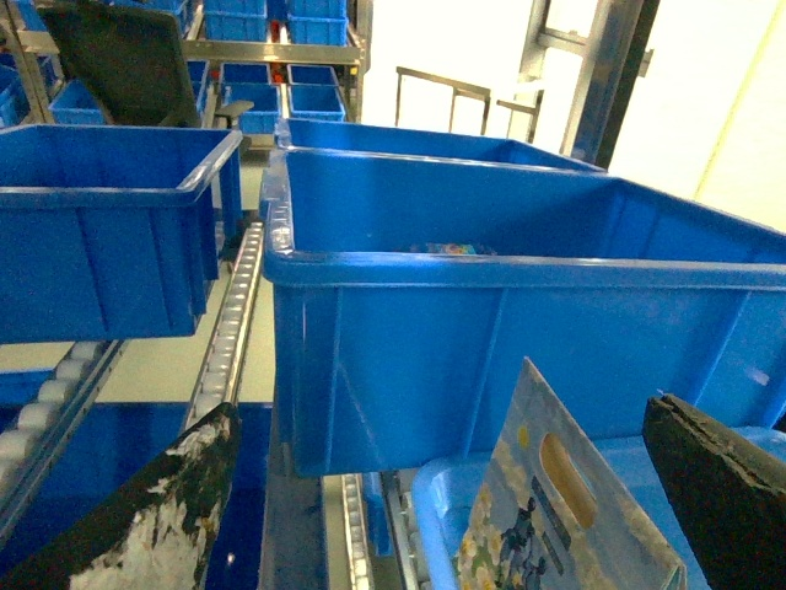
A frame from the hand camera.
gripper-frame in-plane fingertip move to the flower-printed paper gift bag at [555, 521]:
Right by 6.0 cm / down by 12.7 cm.
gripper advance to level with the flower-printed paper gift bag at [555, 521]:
6.7 cm.
